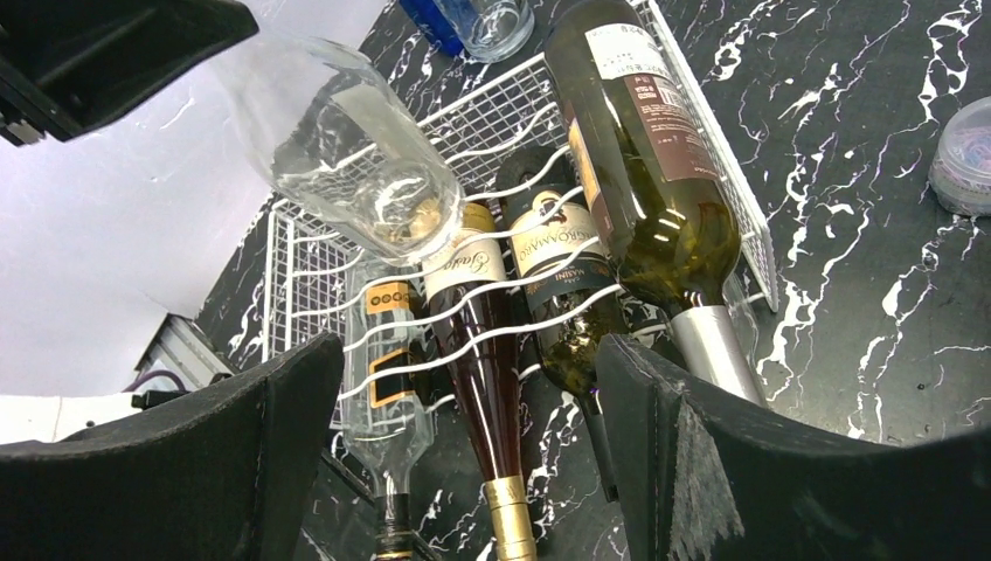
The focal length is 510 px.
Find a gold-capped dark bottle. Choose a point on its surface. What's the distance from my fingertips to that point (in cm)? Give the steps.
Where the fingertips would meet: at (469, 345), depth ≈ 14.9 cm
Gold-capped dark bottle: at (662, 215), depth ≈ 26.3 cm
Ahead = object depth − fingertip depth = 26.3 − 14.9 = 11.4 cm
Right of the fingertips ≈ 9.4 cm
Down from the fingertips ≈ -5.4 cm
Distance = √(ahead² + right² + down²) = √(11.4² + 9.4² + (-5.4)²) = 15.7 cm
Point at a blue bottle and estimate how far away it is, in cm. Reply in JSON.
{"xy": [438, 29], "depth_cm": 64.2}
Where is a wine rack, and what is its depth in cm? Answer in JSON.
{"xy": [307, 260], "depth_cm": 49.8}
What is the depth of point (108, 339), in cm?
71.2
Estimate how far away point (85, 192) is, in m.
0.63
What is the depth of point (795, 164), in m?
0.41
